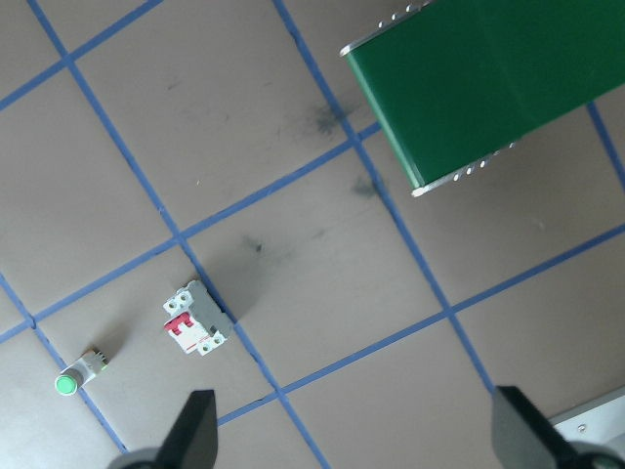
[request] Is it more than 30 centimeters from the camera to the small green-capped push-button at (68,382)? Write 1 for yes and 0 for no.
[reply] 1
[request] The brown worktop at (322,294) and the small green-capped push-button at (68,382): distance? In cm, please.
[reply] 32.0 centimeters
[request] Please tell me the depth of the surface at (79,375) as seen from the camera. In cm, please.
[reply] 55.0 centimeters
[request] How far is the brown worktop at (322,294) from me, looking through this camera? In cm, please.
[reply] 55.6 centimeters
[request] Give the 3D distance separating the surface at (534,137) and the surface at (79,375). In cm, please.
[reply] 60.4 centimeters
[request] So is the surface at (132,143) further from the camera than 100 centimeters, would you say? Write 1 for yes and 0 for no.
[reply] 0
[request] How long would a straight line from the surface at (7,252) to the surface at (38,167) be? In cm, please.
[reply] 12.1 centimeters
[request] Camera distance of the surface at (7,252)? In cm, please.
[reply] 57.2 centimeters
